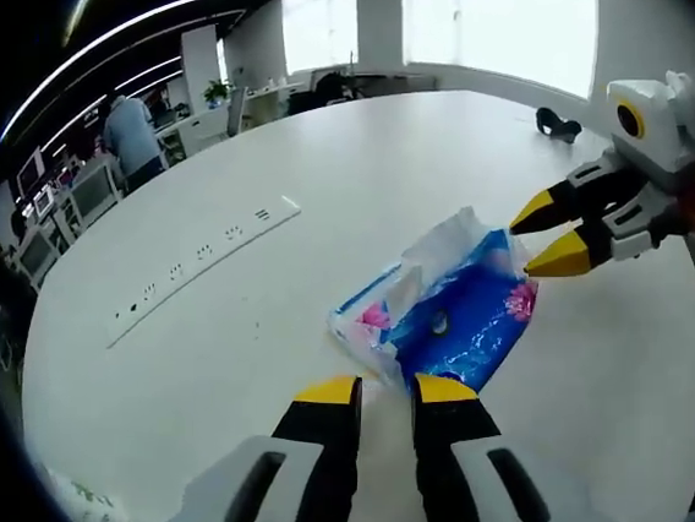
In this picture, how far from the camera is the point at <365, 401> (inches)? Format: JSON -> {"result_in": 6}
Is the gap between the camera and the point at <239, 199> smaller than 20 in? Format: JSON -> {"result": true}
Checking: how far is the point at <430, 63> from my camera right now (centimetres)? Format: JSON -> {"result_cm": 177}
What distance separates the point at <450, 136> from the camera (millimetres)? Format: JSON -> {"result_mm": 472}
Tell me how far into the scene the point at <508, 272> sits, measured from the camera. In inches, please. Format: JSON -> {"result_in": 7}
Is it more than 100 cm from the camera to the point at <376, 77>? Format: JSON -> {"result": true}
